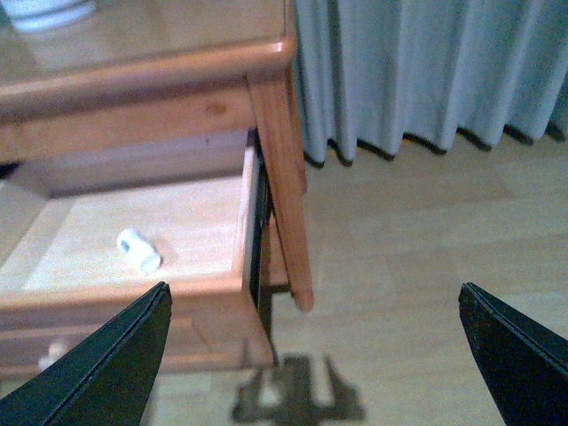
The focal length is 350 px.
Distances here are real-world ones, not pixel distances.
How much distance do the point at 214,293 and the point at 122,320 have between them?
234 millimetres

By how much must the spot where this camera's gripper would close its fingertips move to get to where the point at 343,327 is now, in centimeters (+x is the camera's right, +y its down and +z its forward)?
(10.4, 18.5, 56.1)

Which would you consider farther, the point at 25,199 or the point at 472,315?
the point at 25,199

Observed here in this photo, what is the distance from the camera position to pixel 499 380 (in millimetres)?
85

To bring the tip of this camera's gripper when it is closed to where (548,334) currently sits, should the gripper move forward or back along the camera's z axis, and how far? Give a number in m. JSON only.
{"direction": "back", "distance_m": 0.023}

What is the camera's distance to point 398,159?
1.01m

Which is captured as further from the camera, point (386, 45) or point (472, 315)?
point (386, 45)

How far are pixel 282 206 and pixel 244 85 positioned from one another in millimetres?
177

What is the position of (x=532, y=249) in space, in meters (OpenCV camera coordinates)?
(0.527, 0.069, 0.741)

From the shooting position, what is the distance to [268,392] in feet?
1.93

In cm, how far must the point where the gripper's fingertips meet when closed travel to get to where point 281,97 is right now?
31.5

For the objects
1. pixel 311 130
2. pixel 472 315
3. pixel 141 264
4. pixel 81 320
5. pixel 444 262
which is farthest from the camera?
pixel 311 130

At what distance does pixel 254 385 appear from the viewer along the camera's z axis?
60.0 cm

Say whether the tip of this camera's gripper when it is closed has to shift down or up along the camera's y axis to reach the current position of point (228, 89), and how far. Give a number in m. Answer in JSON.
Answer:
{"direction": "up", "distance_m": 0.157}

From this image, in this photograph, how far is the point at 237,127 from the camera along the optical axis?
40.6 centimetres

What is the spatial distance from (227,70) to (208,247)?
207mm

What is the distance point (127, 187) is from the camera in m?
0.55

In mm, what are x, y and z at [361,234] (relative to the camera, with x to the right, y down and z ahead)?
(181, 41, 826)

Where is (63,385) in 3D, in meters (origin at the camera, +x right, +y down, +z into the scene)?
(-0.040, 0.030, 0.063)

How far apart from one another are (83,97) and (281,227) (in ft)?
0.97

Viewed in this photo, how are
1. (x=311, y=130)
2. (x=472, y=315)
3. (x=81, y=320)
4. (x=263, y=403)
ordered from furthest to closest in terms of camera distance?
(x=311, y=130), (x=263, y=403), (x=81, y=320), (x=472, y=315)

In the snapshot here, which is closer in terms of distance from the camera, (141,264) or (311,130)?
(141,264)

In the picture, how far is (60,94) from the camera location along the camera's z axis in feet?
1.20

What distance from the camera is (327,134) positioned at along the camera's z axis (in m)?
0.99

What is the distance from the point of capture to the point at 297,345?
0.65 meters

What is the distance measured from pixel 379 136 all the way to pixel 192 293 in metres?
0.82

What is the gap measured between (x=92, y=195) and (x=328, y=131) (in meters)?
0.64
